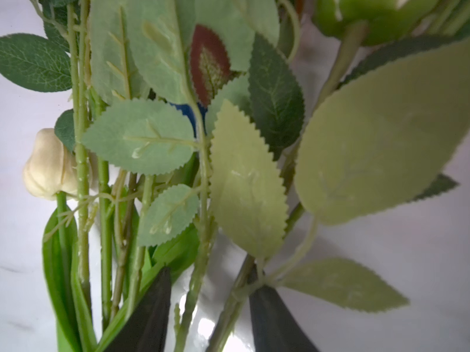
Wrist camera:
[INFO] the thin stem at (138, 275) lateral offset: left by 30mm
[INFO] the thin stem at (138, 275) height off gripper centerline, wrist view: up by 11mm
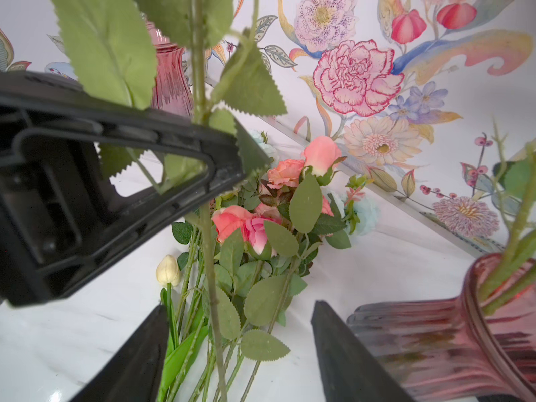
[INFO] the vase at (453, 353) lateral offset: right by 171mm
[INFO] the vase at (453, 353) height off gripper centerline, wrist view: down by 101mm
